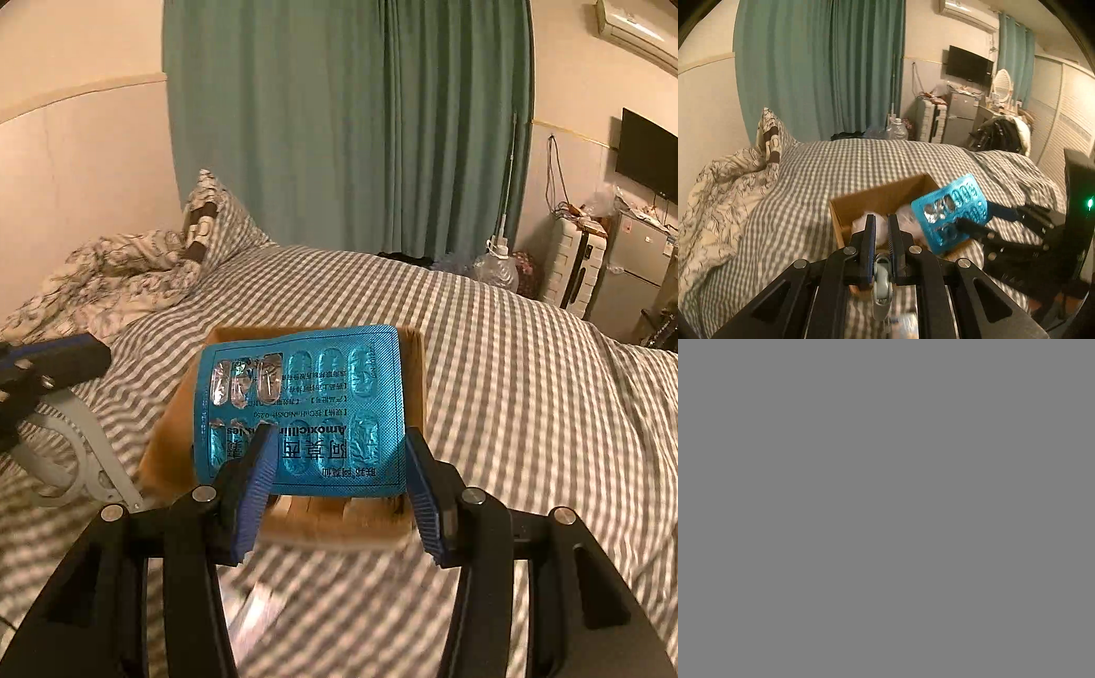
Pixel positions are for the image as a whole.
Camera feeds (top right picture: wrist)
Quick one: depth of the checked bedspread @ (803, 182) (millimetres)? Leave out the unit.
456
From the camera, how far is the cardboard box @ (875, 197) (millimetres)? Leave out the unit.
334
How much more distant than the spot at pixel (862, 304) is the spot at pixel (1005, 205) (millimetres)? Leave out the unit.
175
Kindly provide the distance between the cardboard box @ (875, 197) and the checked bedspread @ (803, 182). Use millimetres. Leave out the unit.
261
